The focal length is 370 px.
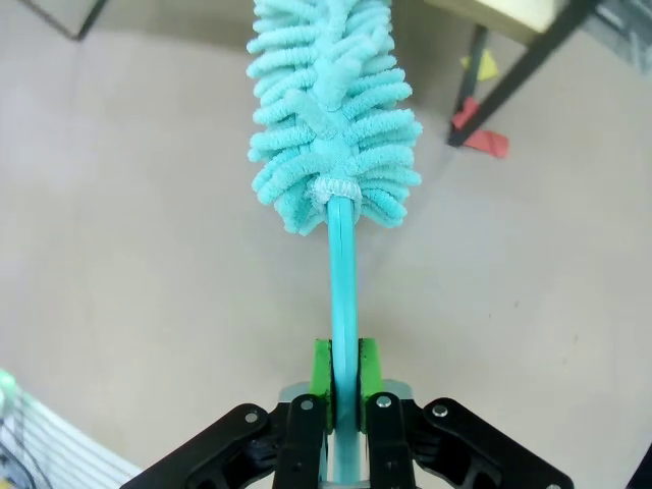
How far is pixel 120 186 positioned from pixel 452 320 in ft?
1.008

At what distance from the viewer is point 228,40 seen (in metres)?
0.291

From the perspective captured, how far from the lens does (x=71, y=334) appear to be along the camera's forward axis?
32.2 cm

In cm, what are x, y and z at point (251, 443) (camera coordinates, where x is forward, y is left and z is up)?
(8.8, 1.7, -5.0)

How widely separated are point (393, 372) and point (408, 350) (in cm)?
2.0

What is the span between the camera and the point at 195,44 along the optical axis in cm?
29.7

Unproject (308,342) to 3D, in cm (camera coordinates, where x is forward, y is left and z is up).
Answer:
(28.2, 0.6, -6.8)

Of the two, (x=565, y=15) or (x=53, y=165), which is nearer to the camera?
(x=565, y=15)

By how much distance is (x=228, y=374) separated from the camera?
29.3 centimetres

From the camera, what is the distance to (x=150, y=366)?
12.05 inches

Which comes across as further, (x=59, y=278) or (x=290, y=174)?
(x=59, y=278)

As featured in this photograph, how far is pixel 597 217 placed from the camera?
240 millimetres

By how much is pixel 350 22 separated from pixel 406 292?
193mm

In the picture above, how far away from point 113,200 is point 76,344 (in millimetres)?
155

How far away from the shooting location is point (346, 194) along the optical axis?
127 millimetres

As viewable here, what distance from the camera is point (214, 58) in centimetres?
29.3

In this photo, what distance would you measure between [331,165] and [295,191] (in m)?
0.016

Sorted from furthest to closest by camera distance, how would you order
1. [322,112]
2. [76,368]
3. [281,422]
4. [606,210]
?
[76,368]
[606,210]
[322,112]
[281,422]

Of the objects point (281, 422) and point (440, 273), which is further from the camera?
point (440, 273)

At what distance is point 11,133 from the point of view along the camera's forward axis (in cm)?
34.0

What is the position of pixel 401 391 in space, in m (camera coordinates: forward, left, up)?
(0.106, -0.026, -0.042)

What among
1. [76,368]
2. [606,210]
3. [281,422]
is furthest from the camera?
[76,368]

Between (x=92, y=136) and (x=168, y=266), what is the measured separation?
0.536 feet
